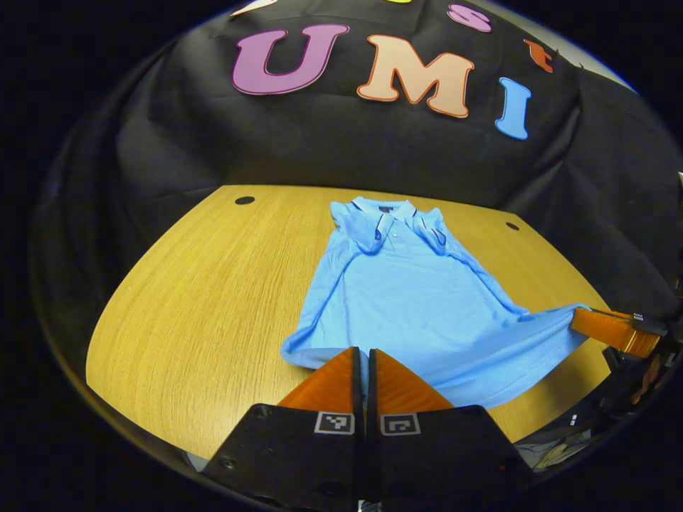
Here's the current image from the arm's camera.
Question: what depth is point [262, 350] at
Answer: I'd estimate 22.6 cm.

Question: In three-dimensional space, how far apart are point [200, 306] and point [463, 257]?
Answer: About 44.9 cm, straight-line.

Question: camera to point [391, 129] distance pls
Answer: Point [391, 129] sits about 52.5 cm away.

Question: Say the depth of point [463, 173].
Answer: It's 60.9 cm away.

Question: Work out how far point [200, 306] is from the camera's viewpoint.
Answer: Roughly 26.2 cm from the viewpoint.

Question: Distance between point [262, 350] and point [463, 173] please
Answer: Estimated: 74.3 cm.

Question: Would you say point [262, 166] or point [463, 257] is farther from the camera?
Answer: Point [262, 166].

